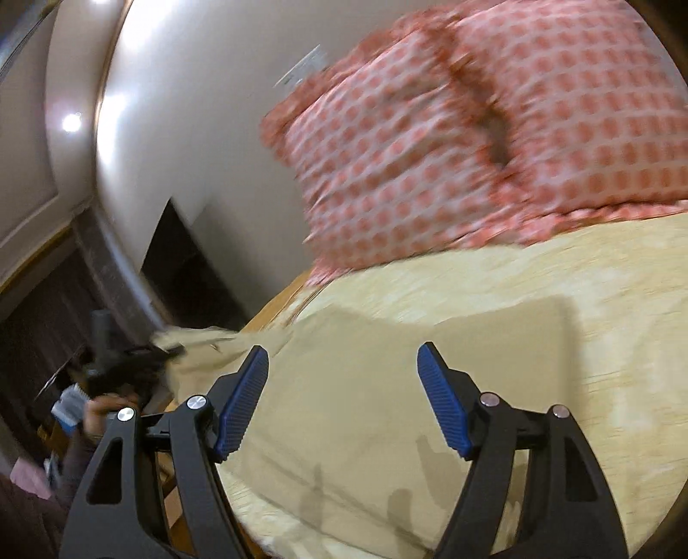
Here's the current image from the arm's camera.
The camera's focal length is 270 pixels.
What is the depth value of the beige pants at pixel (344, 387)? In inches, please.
10 inches

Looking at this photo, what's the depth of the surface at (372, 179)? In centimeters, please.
45 centimeters

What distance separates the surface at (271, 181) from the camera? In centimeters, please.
75 centimeters

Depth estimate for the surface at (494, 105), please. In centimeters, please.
30 centimeters

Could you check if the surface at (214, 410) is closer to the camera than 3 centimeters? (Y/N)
N

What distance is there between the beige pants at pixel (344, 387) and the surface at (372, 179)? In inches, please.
14 inches

